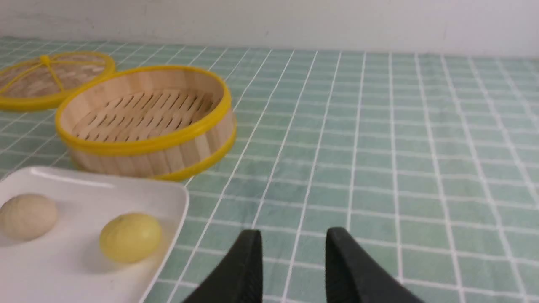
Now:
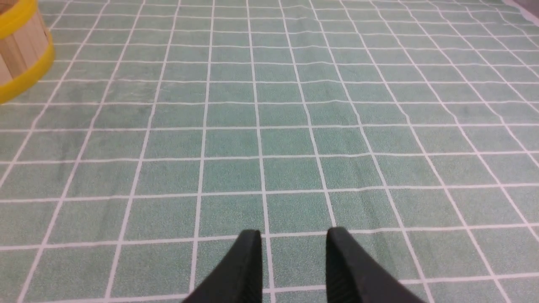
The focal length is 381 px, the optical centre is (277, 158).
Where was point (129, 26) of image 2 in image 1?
[291, 112]
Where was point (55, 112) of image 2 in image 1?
[237, 182]
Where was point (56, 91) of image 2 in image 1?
[238, 165]
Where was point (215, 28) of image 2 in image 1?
[361, 116]
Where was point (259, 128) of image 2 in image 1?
[397, 216]
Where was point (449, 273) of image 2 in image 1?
out of view
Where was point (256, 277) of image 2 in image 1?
on the gripper
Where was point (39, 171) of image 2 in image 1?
[227, 230]
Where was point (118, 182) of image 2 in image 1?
[282, 248]
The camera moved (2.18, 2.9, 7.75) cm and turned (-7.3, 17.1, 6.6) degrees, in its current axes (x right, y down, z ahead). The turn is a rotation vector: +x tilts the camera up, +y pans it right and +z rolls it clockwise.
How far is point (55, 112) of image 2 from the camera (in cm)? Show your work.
In image 1: (237, 182)
Lens distortion: small
With the camera's turn undone = (237, 182) rotated by (7.3, -17.1, -6.6) degrees = (115, 145)
Parallax in x = 115 − 55 = 60 px
Pixels from centre = 115 − 277 = -162 px
Depth = (focal length × move right − pixels from centre × move ahead) / parallax = (381 × 2.18 − (-162) × 7.75) / 60 = (830.58 − (-1255.5)) / 60 = 2086.08 / 60 = 34.8 cm
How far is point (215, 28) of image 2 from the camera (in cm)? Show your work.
In image 1: (361, 116)
Lens distortion: small
With the camera's turn undone = (361, 116) rotated by (7.3, -17.1, -6.6) degrees = (238, 64)
Parallax in y = 64 − 28 = 36 px
Pixels from centre = 64 − 158 = -94 px
Depth = (focal length × move down − pixels from centre × move ahead) / parallax = (381 × 2.9 − (-94) × 7.75) / 36 = (1104.9 − (-728.5)) / 36 = 1833.4 / 36 = 50.9 cm
